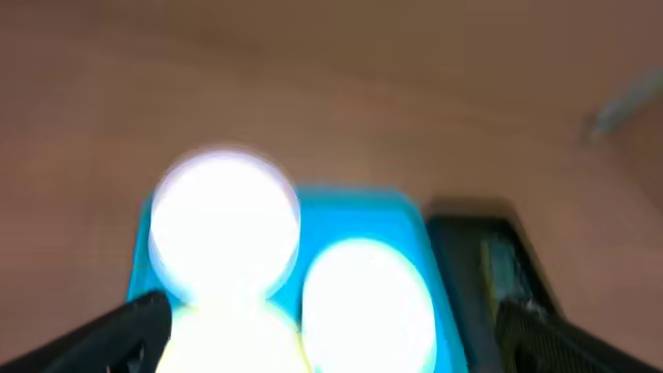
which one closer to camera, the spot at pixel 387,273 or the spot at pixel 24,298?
spot at pixel 24,298
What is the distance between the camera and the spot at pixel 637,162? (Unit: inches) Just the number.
36.8
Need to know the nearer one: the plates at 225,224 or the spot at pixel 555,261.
plates at 225,224
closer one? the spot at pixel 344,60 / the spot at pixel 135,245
spot at pixel 135,245
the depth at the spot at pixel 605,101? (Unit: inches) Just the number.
32.9
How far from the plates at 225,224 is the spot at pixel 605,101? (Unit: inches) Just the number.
37.5
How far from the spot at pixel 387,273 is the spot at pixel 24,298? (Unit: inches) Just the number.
17.1
